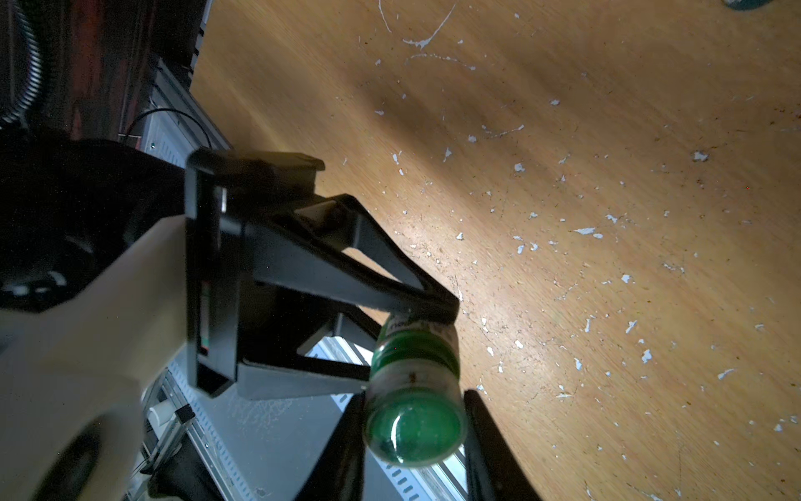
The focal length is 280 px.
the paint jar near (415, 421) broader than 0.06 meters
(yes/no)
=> no
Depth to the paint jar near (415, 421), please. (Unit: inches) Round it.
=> approximately 3 inches
